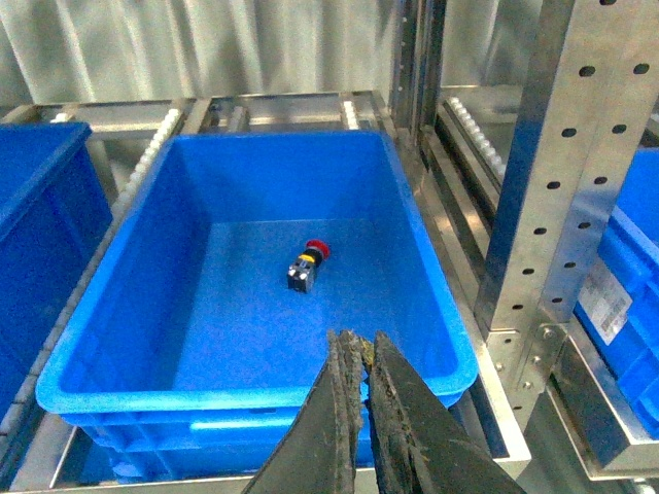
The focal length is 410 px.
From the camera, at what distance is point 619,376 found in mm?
443

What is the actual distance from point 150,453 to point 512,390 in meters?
0.442

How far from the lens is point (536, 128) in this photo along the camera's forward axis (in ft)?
1.118

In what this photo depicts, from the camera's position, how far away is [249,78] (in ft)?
3.680

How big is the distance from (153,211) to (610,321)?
560 mm

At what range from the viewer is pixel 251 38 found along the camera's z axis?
1.069 m

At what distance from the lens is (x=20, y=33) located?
3.463 ft

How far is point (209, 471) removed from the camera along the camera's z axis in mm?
375

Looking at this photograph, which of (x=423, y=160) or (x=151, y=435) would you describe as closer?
(x=151, y=435)

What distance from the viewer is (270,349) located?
51.4 centimetres

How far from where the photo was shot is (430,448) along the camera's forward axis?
6.3cm

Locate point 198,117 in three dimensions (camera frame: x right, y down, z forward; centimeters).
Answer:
(-33.3, -33.9, 103.2)

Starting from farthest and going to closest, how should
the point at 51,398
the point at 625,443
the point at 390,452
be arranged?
the point at 625,443, the point at 51,398, the point at 390,452

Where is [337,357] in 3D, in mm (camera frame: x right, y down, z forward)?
(2, 22, 86)

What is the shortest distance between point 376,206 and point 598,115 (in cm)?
35.7

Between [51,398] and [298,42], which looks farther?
[298,42]

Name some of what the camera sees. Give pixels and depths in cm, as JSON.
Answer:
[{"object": "red pushbutton", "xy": [307, 266], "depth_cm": 59.2}]

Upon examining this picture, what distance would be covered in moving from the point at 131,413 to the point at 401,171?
0.396 meters
